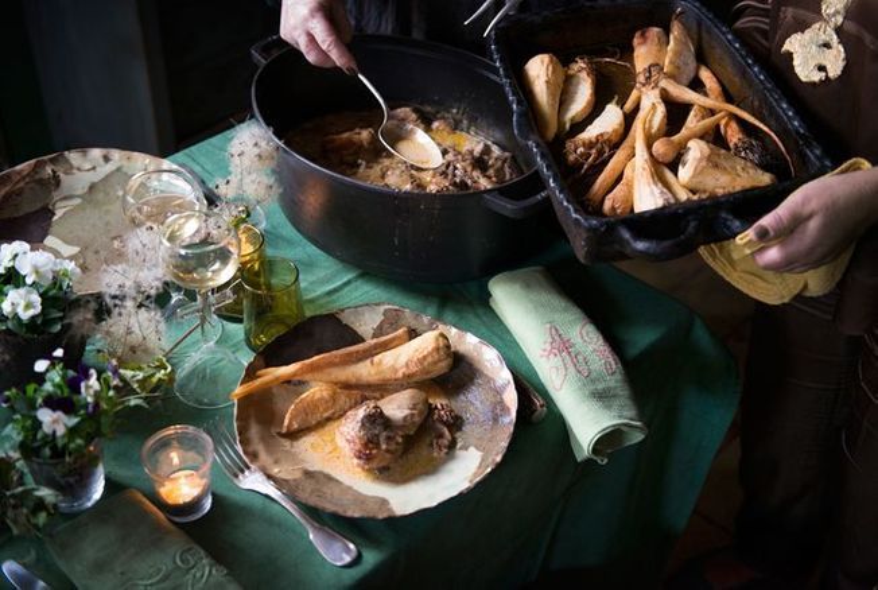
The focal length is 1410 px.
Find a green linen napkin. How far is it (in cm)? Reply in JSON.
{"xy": [570, 363], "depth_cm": 138.9}
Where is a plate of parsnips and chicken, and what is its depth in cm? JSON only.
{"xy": [375, 411], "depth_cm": 127.5}
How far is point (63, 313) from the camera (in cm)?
129.9
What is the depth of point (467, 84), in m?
1.649
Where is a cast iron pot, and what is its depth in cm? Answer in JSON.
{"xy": [387, 210], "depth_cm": 140.4}
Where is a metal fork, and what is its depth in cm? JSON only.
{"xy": [268, 488], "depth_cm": 127.0}
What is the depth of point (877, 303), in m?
1.454
